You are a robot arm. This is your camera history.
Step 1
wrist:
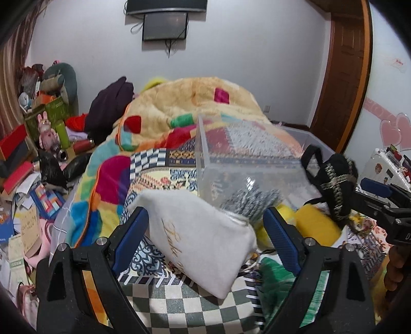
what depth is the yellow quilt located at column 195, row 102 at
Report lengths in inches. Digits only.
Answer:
27.4
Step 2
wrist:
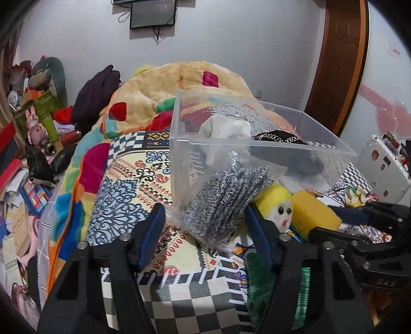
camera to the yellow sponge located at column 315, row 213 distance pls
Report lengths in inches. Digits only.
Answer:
4.5
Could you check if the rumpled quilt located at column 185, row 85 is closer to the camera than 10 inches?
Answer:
No
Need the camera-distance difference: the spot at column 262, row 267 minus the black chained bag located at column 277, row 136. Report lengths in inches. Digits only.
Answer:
-4.5
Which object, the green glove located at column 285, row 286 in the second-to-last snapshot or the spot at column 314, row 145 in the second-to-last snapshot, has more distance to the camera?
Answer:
spot at column 314, row 145 in the second-to-last snapshot
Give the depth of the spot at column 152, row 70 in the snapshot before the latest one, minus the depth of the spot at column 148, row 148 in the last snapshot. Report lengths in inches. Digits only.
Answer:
40.0
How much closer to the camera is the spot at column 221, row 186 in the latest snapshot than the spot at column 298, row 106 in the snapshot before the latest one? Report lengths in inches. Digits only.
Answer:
67.6
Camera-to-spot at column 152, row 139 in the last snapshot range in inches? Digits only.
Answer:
9.7
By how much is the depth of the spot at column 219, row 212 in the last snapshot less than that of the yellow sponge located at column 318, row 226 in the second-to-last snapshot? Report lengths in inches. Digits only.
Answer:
1.1
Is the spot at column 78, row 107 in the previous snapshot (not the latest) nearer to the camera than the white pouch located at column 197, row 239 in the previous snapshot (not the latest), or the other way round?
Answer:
white pouch located at column 197, row 239 in the previous snapshot (not the latest)
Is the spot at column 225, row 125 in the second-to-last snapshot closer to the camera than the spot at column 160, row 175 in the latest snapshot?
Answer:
No
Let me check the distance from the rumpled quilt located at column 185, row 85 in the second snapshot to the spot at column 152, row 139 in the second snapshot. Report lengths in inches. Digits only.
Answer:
20.1
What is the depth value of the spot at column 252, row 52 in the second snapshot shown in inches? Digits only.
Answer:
51.7
